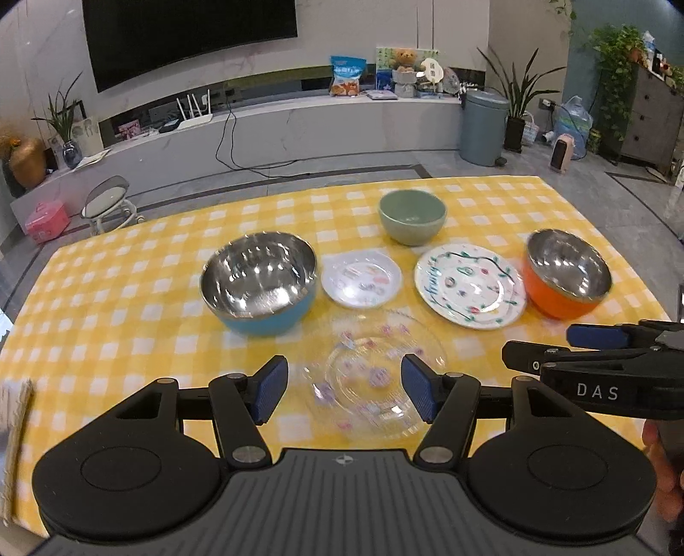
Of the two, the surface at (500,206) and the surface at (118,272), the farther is the surface at (500,206).
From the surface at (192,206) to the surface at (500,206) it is 136.9 cm.
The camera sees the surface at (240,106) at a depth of 157.9 cm.
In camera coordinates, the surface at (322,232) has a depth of 48.1 cm.
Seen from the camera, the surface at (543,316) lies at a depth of 34.7 cm.
